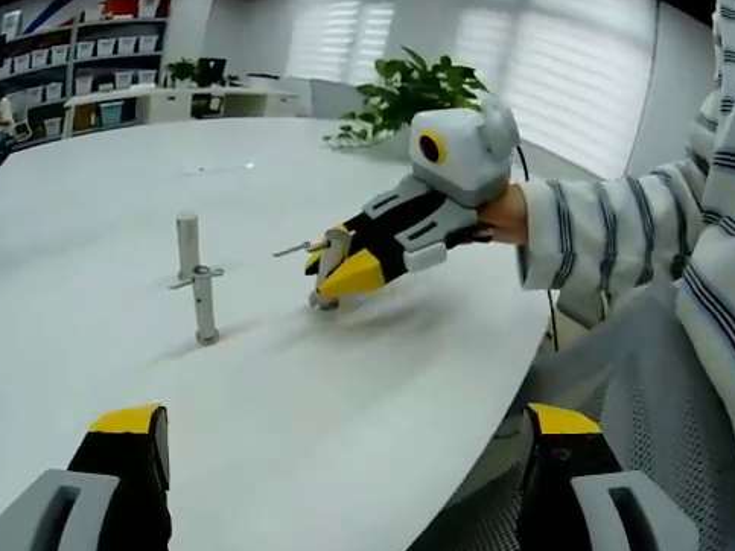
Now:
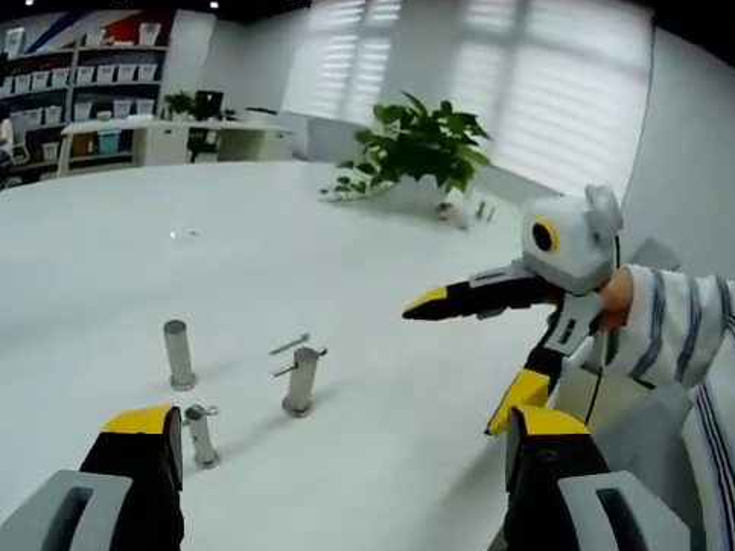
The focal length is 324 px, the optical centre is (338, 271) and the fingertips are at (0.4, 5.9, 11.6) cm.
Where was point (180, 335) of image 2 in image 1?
[190, 226]
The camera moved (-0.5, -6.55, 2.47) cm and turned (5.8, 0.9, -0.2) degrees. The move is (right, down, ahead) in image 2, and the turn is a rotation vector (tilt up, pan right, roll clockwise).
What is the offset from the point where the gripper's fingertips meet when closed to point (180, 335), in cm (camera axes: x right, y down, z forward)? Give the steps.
In image 1: (190, 226)
Lens distortion: too large to triangulate
Depth ≈ 22.7 cm
Right of the camera ≈ -12.3 cm
Down from the camera ≈ 5.0 cm
Offset = (right, down, depth) - fingertips = (-12.3, 5.0, 22.7) - (0.4, 5.9, 11.6) = (-12.7, -0.9, 11.1) cm
Would the fingertips close on that exact spot? no
